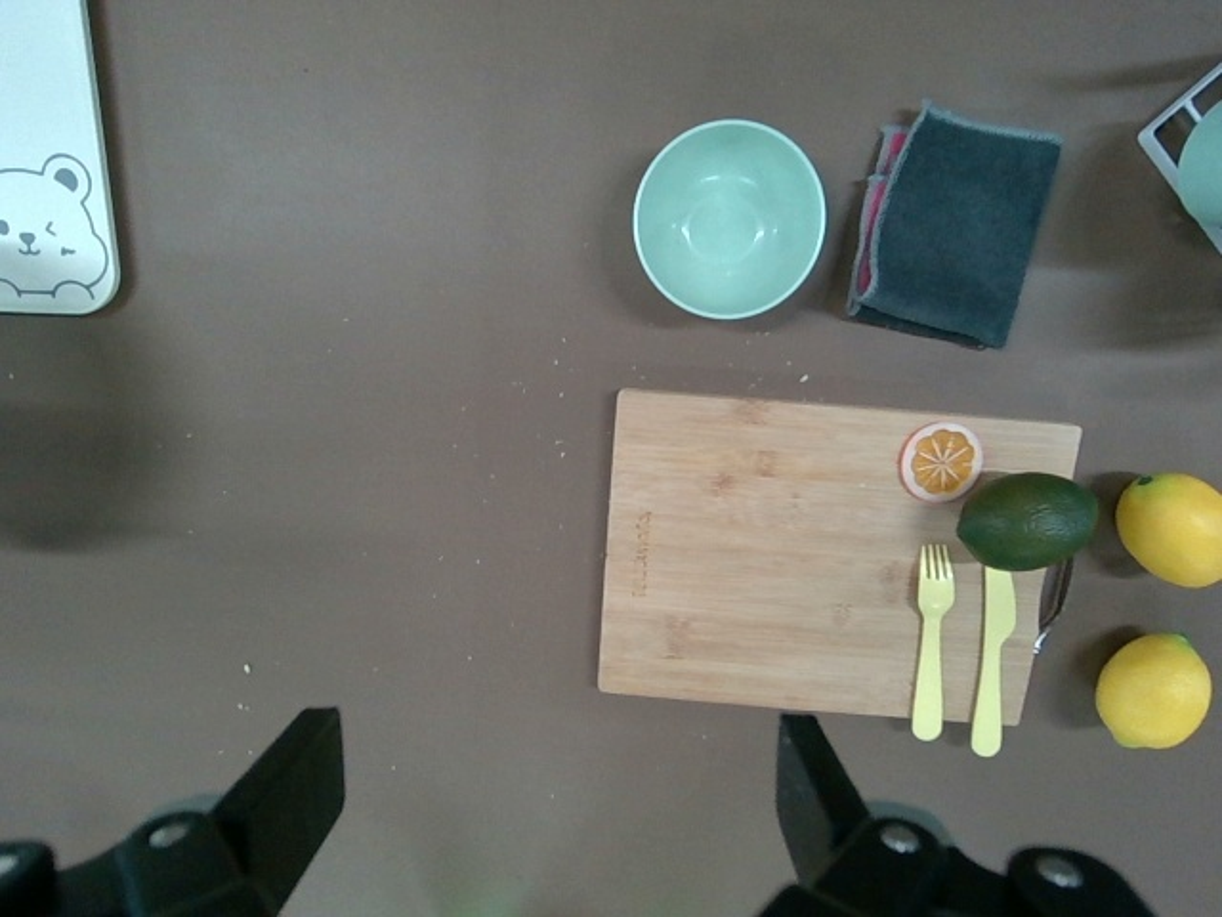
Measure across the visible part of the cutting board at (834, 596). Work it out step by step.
Actual span ~ 23.7 cm
Edges: (826, 710), (849, 407)
Apparent span = sqrt((849 - 826)**2 + (710 - 407)**2) = 304 px
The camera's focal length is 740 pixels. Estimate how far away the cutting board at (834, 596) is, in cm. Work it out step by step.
Distance from the camera = focal length * actual span / apparent span = 740 * 23.7 / 304 = 57.7 cm
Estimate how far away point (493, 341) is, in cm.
53.7
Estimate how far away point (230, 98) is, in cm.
51.0
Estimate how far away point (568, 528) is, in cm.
56.4
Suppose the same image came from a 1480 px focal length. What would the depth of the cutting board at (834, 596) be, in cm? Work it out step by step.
Distance from the camera = focal length * actual span / apparent span = 1480 * 23.7 / 304 = 115.4 cm
